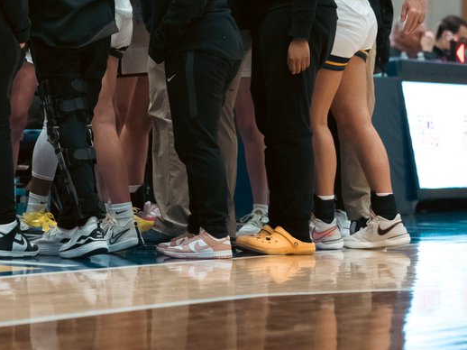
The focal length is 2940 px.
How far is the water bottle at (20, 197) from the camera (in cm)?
1757.8
